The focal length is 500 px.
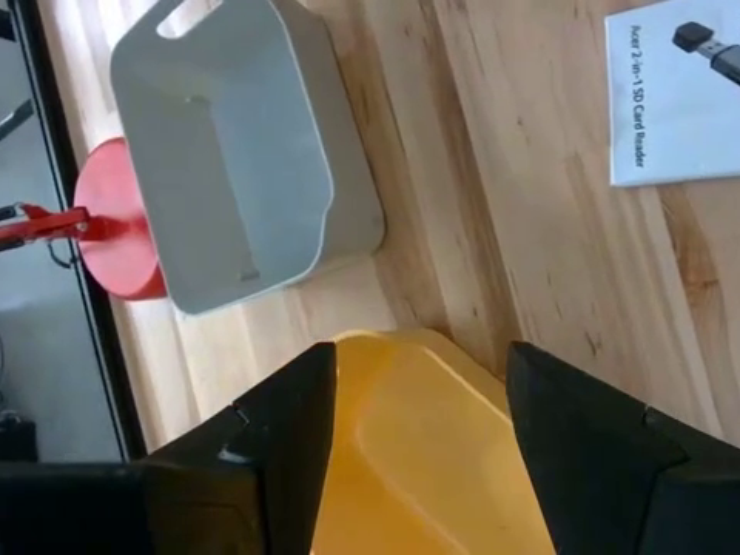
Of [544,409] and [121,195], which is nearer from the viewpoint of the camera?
[544,409]

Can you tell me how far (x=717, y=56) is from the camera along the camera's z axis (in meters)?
0.220

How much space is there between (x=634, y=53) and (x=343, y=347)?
21.0 centimetres

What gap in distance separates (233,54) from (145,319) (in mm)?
265

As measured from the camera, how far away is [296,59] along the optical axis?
0.292 meters

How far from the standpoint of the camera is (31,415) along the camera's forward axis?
269.9 cm

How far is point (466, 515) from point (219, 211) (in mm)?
281

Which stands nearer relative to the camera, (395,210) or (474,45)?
(474,45)

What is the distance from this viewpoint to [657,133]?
23.6cm

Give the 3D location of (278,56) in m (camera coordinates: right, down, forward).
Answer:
(-0.067, -0.163, 0.370)

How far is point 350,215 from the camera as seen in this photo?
0.968 feet

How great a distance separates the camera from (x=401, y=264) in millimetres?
336

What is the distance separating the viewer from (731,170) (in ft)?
0.731

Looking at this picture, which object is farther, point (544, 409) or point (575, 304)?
point (575, 304)

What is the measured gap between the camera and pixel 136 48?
34.6 cm

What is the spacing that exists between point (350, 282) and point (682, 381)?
0.212 metres

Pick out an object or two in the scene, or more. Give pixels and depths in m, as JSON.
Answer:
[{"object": "grey bin", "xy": [236, 147], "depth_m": 0.400}, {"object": "yellow bin", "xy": [413, 447], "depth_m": 0.340}]

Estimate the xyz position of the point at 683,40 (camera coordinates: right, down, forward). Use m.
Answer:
(0.146, -0.110, 0.226)
